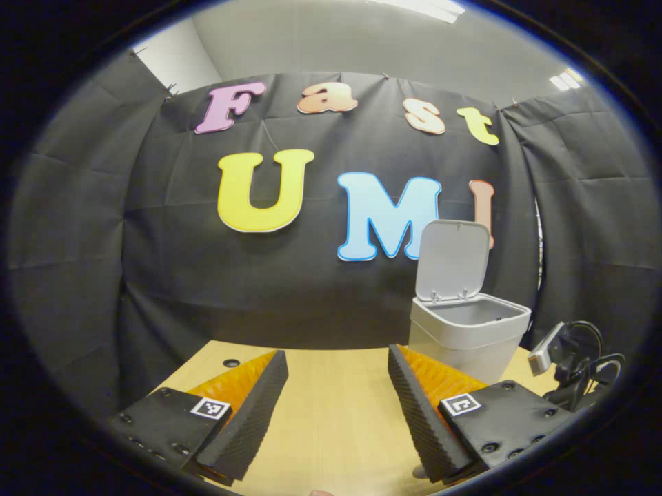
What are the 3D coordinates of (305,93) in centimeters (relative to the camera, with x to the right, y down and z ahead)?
(-11.1, -74.5, 71.1)

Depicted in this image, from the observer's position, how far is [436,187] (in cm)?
73.0

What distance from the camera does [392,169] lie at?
0.725 metres

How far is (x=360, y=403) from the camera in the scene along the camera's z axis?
0.408m

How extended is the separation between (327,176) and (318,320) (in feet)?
1.813

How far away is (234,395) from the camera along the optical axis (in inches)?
2.95

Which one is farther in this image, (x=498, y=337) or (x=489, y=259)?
(x=489, y=259)

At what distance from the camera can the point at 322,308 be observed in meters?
0.705

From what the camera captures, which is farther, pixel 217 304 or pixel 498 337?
pixel 217 304

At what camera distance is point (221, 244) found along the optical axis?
2.240 ft

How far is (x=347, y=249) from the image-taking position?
699mm

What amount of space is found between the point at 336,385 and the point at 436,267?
44.6 cm

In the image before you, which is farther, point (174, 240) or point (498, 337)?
point (174, 240)

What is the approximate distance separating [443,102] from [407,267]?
94.8 centimetres

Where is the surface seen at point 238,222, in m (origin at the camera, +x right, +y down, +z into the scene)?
(-0.306, -0.096, 0.684)

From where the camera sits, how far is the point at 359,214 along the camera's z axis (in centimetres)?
70.3

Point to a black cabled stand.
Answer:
[566, 359]

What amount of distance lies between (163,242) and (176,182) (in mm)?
272
